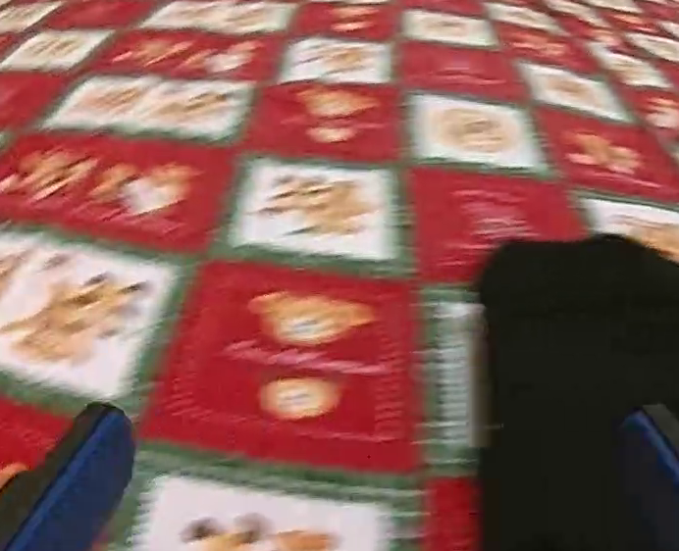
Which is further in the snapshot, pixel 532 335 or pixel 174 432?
pixel 532 335

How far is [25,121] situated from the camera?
14.08 inches

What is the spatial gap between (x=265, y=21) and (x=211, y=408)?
414mm

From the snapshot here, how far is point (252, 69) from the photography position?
1.407 ft

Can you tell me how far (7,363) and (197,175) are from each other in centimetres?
14.9

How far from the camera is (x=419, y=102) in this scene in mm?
394

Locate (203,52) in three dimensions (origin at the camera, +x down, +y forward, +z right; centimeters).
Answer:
(-17.8, 45.4, -11.1)

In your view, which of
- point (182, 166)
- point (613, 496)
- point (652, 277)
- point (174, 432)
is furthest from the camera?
point (182, 166)

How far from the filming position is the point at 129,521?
169mm

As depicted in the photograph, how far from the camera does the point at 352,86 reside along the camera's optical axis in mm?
406

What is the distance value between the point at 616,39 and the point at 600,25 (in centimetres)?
4.3

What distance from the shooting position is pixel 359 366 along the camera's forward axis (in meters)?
0.224

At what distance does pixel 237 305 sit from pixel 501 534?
13.6cm

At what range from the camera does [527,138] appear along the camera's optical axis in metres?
0.370

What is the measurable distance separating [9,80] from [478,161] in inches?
14.10

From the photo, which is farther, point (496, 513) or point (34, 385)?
point (34, 385)

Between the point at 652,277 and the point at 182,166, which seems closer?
the point at 652,277

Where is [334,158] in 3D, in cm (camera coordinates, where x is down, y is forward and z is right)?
(-6.6, 33.6, -0.3)

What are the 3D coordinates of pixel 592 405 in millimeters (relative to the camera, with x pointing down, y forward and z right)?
(48, 201, 91)

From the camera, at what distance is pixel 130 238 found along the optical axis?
273 mm

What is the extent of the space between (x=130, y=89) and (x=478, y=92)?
9.87 inches

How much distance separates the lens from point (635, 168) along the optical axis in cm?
35.8

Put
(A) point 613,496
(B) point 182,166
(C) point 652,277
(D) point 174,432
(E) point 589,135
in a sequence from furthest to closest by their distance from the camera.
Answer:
1. (E) point 589,135
2. (B) point 182,166
3. (C) point 652,277
4. (D) point 174,432
5. (A) point 613,496
